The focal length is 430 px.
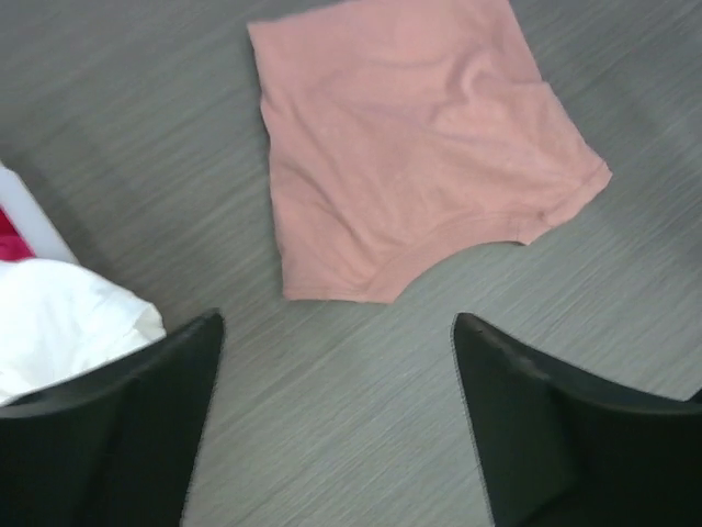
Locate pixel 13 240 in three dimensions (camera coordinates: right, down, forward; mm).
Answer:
(-213, -16, 268)

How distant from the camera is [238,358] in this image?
35.2cm

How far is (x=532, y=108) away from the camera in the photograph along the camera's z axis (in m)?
0.370

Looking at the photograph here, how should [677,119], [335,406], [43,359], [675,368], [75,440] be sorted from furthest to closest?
[677,119] > [675,368] > [335,406] > [43,359] > [75,440]

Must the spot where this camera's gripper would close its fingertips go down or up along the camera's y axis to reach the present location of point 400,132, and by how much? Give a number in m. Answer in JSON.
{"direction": "up", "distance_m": 0.127}

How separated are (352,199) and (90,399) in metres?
0.285

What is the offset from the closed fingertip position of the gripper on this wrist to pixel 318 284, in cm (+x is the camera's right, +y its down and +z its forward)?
(-2.3, -0.3, 18.8)

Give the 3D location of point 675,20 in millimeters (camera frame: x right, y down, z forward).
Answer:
(324, -246, 429)

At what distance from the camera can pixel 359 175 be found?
0.347 metres

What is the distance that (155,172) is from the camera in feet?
1.197

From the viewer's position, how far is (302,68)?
0.363m

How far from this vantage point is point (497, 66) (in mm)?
374

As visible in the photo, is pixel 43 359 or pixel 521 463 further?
pixel 43 359

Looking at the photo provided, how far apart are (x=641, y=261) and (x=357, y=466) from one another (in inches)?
12.38

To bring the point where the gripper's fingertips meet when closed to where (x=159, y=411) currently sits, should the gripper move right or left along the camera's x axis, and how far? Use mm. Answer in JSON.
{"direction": "left", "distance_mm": 42}

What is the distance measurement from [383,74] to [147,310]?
26.4cm

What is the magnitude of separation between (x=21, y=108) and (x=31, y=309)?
0.235 meters

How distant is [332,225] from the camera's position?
0.350 m

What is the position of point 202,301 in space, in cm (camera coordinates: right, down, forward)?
(-12.4, 2.9, 35.5)

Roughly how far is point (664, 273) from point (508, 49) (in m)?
0.250

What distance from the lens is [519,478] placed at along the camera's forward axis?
101mm

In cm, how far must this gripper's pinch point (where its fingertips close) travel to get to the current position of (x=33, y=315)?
18.4

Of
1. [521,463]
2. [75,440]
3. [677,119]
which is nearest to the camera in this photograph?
[75,440]

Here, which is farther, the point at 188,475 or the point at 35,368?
the point at 35,368

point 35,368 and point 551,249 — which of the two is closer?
point 35,368

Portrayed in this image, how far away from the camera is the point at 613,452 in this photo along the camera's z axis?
6.6 centimetres

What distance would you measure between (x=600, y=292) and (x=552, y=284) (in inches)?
1.83
